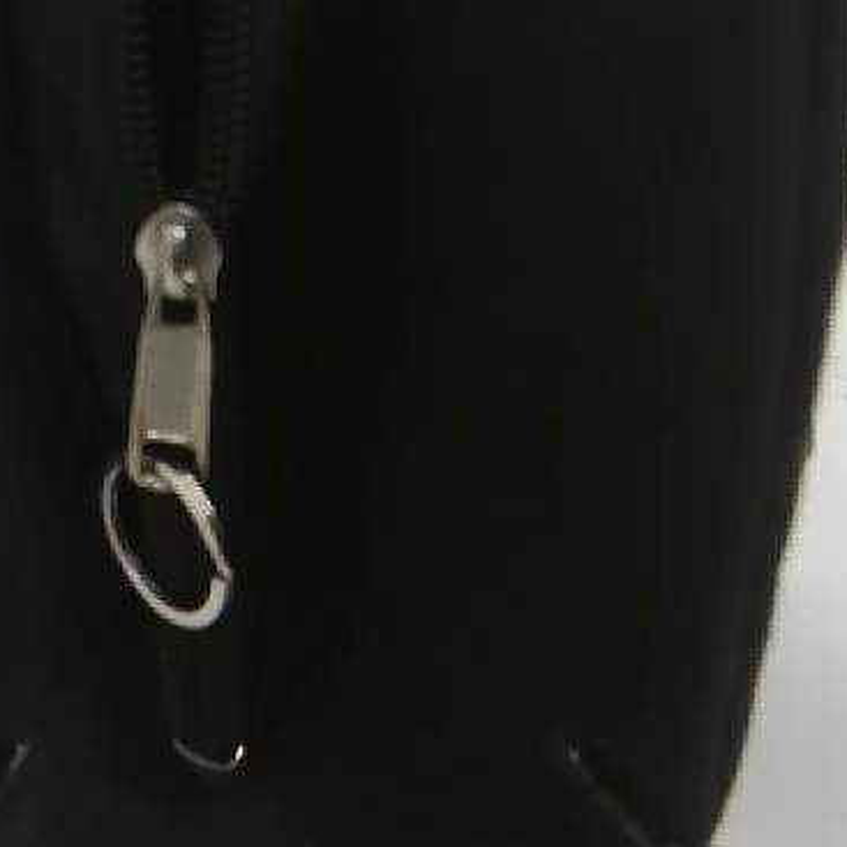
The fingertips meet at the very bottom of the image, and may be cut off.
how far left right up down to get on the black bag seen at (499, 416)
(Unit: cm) Right by 2.3 cm, up by 3.9 cm.
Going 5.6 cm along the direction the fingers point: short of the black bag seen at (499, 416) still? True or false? False.
